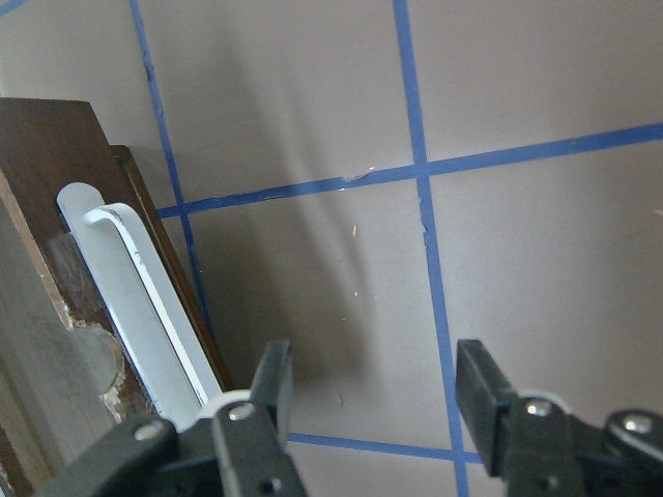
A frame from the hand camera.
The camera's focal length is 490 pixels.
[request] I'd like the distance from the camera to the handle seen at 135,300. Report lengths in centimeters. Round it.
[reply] ~29 cm.
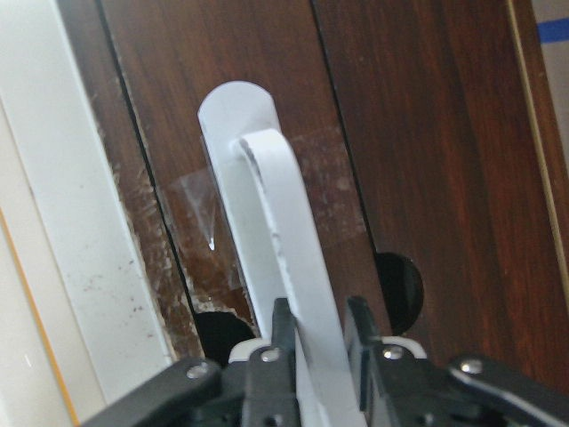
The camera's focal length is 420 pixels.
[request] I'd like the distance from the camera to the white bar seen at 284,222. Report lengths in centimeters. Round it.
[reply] ~14 cm.
